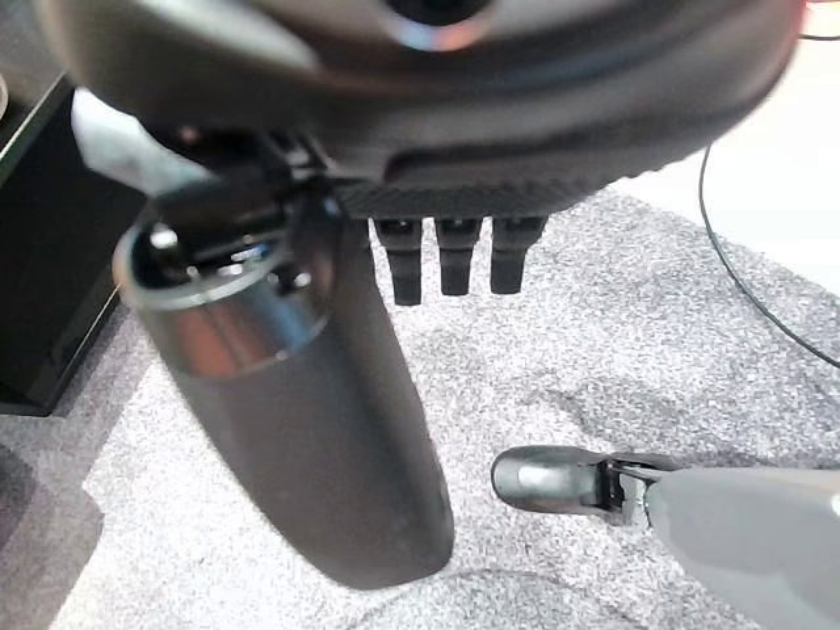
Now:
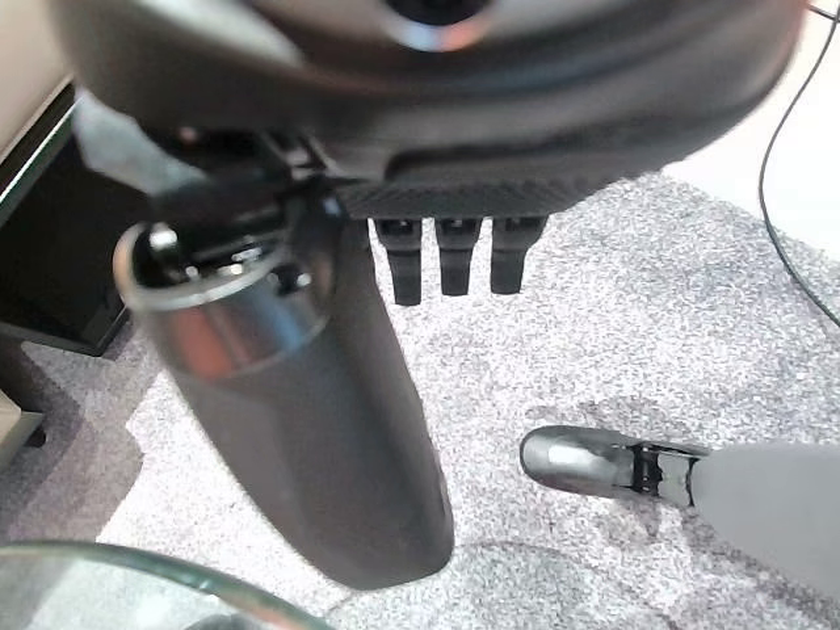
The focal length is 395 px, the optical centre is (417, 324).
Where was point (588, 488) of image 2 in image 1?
[559, 508]
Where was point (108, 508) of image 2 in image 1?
[71, 575]
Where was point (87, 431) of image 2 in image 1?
[42, 494]
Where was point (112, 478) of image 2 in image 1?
[72, 543]
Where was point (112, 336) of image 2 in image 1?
[61, 392]
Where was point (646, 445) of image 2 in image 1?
[610, 461]
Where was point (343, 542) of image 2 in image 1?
on the gripper
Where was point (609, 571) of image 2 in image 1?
[586, 588]
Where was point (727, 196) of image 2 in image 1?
[668, 207]
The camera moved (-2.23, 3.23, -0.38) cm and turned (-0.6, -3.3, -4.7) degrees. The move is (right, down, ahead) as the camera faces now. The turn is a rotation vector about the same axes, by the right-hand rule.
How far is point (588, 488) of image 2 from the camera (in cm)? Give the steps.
Match in image 1: (559, 508)
Lens distortion: small
Corrected for the turn = (559, 508) rotated by (0.6, 3.3, 4.7) degrees = (569, 519)
Disparity in y = 519 − 488 = 31 px
Pixels from centre = 519 − 324 = 195 px
Depth = (focal length × move down − pixels from centre × move ahead) / disparity = (395 × 3.23 − 195 × (-0.38)) / 31 = (1275.85 − (-74.1)) / 31 = 1349.95 / 31 = 43.5 cm
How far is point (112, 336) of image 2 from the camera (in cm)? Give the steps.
Match in image 1: (61, 392)
Lens distortion: small
Corrected for the turn = (61, 392) rotated by (0.6, 3.3, 4.7) degrees = (97, 358)
Disparity in y = 358 − 336 = 22 px
Pixels from centre = 358 − 324 = 34 px
Depth = (focal length × move down − pixels from centre × move ahead) / disparity = (395 × 3.23 − 34 × (-0.38)) / 22 = (1275.85 − (-12.92)) / 22 = 1288.77 / 22 = 58.6 cm
